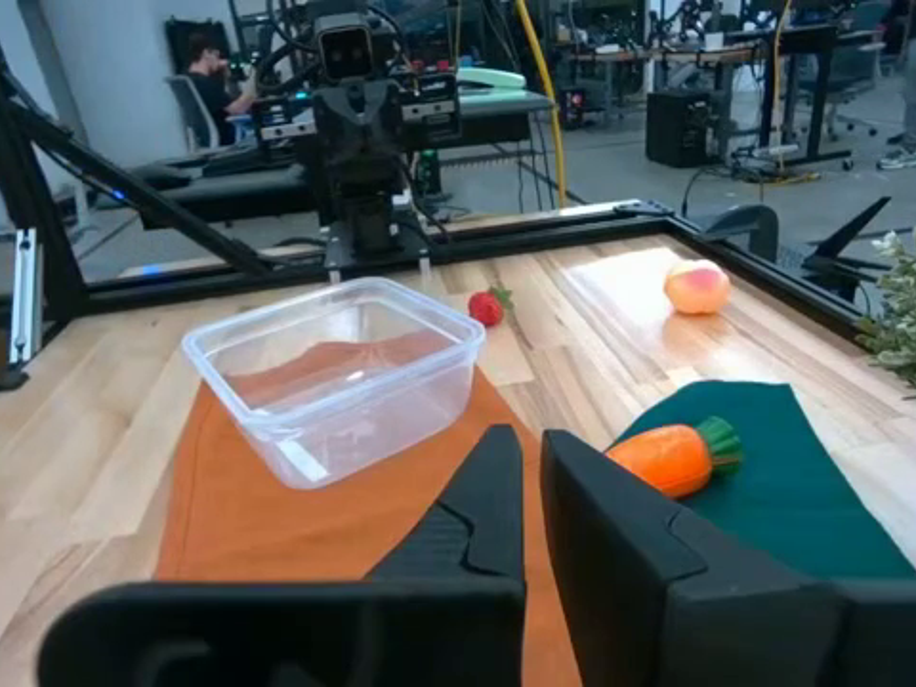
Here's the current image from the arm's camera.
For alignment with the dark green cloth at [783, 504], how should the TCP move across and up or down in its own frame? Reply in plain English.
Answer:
It's 16.1 centimeters right and 13.6 centimeters down in the gripper's frame.
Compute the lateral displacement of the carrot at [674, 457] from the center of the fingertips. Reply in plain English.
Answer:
10.5 centimeters right, more or less.
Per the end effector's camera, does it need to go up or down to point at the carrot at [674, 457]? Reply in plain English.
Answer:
Camera frame says down.
